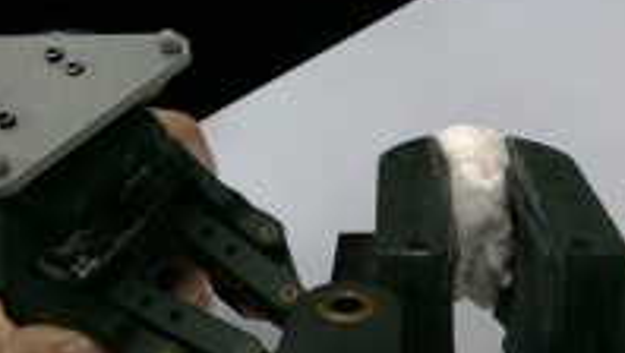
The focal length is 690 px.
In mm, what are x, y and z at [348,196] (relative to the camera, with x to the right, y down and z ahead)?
(22, 12, 395)

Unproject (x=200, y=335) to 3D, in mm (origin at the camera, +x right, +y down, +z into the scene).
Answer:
(-32, 46, 207)

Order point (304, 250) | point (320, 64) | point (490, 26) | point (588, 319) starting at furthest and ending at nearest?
point (320, 64) → point (490, 26) → point (304, 250) → point (588, 319)

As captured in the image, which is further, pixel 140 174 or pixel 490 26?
pixel 490 26

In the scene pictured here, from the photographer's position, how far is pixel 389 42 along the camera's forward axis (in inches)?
20.02

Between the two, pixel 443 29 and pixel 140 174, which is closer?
pixel 140 174

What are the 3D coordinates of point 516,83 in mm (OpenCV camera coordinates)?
(121, -55, 393)

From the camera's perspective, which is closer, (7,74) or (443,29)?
(7,74)

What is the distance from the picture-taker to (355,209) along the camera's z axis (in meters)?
0.381

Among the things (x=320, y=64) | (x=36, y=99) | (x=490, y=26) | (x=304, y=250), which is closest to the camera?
(x=36, y=99)

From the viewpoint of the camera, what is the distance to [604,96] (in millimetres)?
347

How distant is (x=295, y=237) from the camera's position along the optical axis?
39.2cm

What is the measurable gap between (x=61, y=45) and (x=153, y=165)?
0.141ft

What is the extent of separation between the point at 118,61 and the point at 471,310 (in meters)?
0.185

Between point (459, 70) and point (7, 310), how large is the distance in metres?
0.303

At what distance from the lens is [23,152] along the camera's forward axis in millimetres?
171

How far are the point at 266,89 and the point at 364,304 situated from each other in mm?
488

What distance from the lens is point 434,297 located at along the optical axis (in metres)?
0.077

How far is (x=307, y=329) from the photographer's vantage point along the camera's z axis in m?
0.068

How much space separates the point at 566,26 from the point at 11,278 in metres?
0.338

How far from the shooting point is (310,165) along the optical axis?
0.438m

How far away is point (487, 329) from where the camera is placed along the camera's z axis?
281 mm

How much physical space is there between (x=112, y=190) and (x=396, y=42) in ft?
1.128
